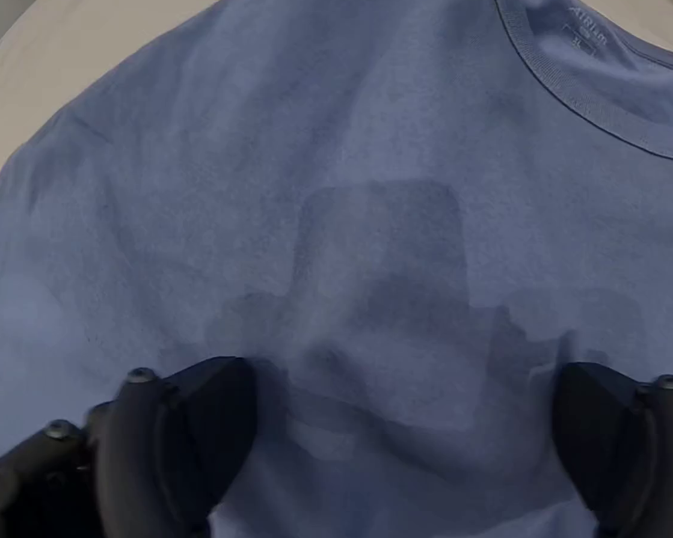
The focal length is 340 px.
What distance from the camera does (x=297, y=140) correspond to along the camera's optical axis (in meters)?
0.143

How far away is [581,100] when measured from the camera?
0.125 metres

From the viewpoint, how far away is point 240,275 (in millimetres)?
144

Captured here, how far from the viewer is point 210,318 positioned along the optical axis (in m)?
0.146

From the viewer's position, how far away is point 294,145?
0.143 meters

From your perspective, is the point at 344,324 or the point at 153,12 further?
the point at 153,12

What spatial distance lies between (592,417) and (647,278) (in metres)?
0.079

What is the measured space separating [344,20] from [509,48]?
0.290 feet

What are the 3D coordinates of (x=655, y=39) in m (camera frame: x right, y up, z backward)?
(0.169, 0.119, -0.096)

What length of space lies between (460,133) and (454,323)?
3.12 inches

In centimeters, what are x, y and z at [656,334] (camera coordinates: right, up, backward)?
(14.5, -4.0, -11.1)

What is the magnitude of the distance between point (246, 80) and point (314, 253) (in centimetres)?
9.3

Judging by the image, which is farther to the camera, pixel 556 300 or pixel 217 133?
pixel 217 133

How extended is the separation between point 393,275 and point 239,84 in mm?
118

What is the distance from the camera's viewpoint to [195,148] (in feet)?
0.500

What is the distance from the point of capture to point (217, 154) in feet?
0.488

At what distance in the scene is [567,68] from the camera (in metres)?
0.129

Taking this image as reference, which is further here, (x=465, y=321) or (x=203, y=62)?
(x=203, y=62)

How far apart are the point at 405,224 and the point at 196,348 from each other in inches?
4.12

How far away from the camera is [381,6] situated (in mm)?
141

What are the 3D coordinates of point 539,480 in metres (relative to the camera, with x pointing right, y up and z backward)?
(0.079, -0.097, -0.114)
